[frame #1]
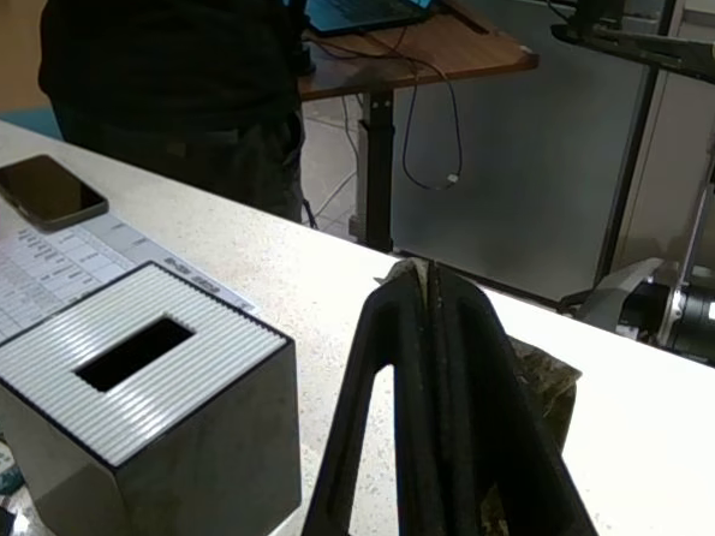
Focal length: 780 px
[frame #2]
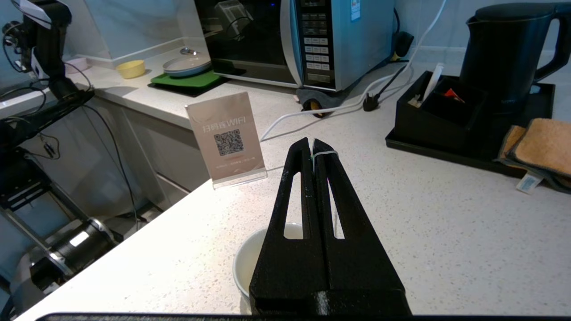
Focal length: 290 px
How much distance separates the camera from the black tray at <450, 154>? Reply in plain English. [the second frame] By my estimate, the black tray at <450, 154> is 47.9 centimetres from the camera.
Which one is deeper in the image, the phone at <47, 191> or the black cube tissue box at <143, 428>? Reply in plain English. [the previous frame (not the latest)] Ranking the black cube tissue box at <143, 428> and the phone at <47, 191> by depth, the farther comes out as the phone.
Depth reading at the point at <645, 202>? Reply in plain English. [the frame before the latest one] Along the camera's viewing axis, the point at <645, 202> is 176.6 centimetres out.
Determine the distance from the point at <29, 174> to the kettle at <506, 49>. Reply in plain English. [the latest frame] The straight-line distance between the point at <29, 174> and the kettle at <506, 49> is 135.2 centimetres.
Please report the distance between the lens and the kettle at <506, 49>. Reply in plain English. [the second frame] By my estimate, the kettle at <506, 49> is 51.7 centimetres from the camera.
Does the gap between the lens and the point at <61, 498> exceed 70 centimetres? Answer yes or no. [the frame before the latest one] no
